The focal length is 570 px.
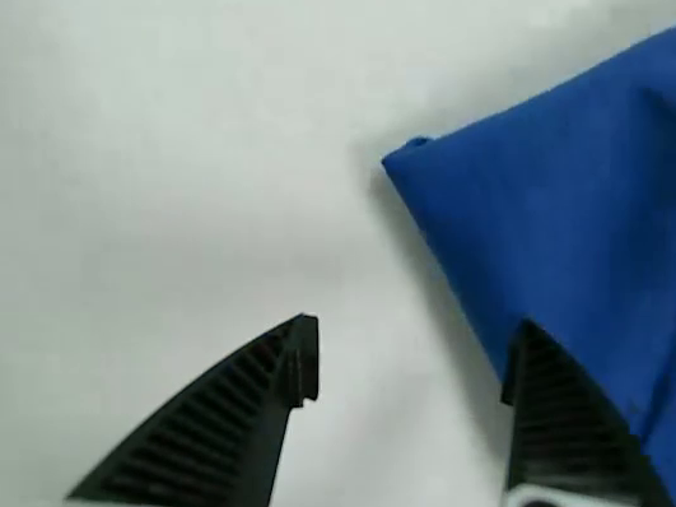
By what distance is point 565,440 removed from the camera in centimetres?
8.9

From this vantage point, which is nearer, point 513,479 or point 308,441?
point 513,479

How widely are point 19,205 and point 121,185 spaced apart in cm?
3.4

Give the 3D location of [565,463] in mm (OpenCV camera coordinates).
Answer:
(33, 31, 84)

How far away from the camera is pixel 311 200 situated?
0.171 meters

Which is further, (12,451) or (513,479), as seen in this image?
(12,451)

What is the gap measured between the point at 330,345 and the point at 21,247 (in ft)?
0.337

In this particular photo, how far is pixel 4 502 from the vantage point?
20.0cm

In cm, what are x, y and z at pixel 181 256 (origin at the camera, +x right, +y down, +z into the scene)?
(-4.8, 0.1, 17.8)

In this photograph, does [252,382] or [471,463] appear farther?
[471,463]

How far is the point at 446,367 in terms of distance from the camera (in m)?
0.174

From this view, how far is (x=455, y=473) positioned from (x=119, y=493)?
0.405 feet

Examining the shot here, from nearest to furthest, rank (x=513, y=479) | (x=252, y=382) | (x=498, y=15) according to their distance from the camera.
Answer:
(x=513, y=479) < (x=252, y=382) < (x=498, y=15)

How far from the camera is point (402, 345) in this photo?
0.571ft

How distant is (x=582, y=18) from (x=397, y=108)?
2.17 inches

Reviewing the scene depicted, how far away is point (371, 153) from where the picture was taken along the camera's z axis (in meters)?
0.167

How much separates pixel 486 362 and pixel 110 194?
4.94 inches

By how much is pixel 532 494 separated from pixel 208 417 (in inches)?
2.04

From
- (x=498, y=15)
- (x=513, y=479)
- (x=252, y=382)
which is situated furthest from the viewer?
(x=498, y=15)

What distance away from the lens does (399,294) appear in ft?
0.564

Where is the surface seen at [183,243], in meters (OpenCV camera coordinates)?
(-0.047, -0.003, 0.177)

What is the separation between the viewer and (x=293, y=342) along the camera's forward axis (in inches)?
4.71

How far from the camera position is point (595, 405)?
9.6cm
